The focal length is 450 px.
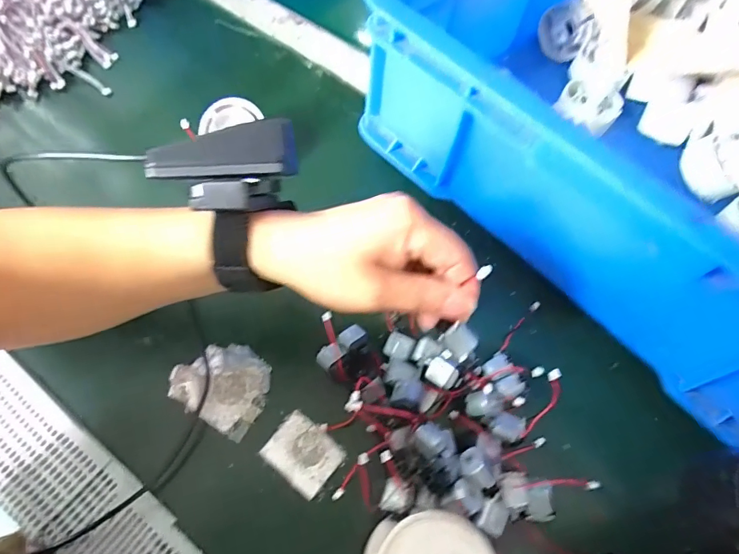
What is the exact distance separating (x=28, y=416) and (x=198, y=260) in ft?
0.58

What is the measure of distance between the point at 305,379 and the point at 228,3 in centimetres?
41.5

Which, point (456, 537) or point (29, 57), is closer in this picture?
point (456, 537)

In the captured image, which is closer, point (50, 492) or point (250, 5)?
point (50, 492)

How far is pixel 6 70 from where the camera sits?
1.377 feet

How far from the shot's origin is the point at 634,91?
0.43 meters

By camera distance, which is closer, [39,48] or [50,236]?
[50,236]

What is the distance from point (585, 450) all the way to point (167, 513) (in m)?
0.28

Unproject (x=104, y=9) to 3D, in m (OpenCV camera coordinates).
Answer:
(-0.271, -0.273, 0.464)

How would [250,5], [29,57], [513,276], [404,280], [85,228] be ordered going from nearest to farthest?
[404,280] < [85,228] < [513,276] < [29,57] < [250,5]

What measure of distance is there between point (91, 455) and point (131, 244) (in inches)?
5.92

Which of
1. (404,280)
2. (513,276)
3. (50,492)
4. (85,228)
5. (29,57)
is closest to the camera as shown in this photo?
(404,280)

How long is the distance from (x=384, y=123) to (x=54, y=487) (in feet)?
1.13

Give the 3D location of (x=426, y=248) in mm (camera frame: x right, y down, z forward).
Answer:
(28, -14, 224)

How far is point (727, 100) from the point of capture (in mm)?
408

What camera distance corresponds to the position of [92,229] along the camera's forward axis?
25.4 centimetres

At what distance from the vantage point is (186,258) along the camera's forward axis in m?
0.24

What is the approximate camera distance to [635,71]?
16.61 inches

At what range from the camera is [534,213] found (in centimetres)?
31.4

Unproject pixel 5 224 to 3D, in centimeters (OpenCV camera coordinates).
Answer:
(-20.1, -2.9, 25.1)

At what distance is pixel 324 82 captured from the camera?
444 millimetres

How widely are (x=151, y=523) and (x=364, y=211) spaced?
0.768 feet

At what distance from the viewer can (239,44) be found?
47.6 cm
